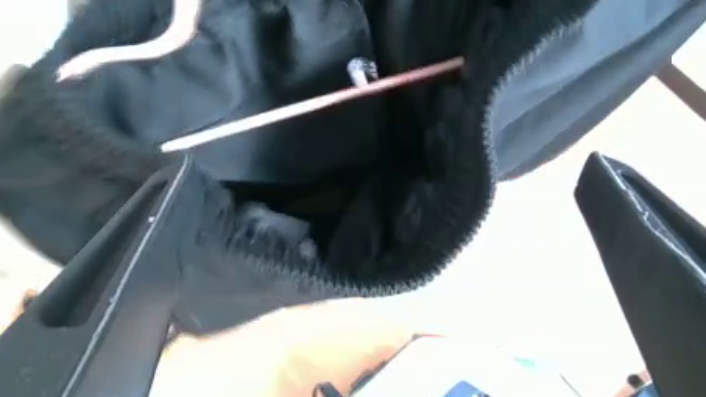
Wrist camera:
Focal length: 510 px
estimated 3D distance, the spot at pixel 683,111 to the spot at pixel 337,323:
4.1 feet
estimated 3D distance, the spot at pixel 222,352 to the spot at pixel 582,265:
3.1 feet
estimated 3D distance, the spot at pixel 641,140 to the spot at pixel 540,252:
1.7 feet
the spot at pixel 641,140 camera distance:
5.0 feet
